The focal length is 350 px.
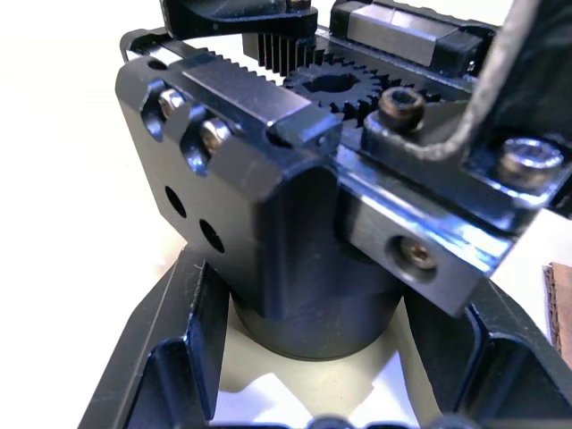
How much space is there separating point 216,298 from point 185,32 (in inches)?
2.14

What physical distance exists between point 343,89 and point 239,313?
5.7cm

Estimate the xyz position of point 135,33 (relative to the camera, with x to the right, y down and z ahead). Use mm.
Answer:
(-30, -36, 67)

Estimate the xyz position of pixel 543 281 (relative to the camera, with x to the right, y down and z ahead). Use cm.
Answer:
(7.5, 1.9, 10.1)

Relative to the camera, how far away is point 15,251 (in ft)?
0.34

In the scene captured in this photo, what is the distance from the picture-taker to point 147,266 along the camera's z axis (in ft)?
0.33

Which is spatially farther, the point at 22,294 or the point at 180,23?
the point at 22,294

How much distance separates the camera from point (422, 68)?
66 millimetres

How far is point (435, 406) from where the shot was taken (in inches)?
3.26

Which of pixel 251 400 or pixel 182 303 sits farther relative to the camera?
pixel 251 400

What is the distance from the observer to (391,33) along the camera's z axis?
67 millimetres

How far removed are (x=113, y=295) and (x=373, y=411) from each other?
74 millimetres

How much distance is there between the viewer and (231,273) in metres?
0.06

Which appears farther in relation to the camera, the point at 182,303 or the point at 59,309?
the point at 59,309

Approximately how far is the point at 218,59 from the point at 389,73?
0.101ft

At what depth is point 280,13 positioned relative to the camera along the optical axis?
73 millimetres

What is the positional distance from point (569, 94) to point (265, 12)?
5.6 centimetres

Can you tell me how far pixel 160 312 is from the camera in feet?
0.20

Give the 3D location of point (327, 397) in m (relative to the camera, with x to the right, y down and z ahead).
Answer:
(0.010, 0.044, 0.084)

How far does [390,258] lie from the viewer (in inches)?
1.97
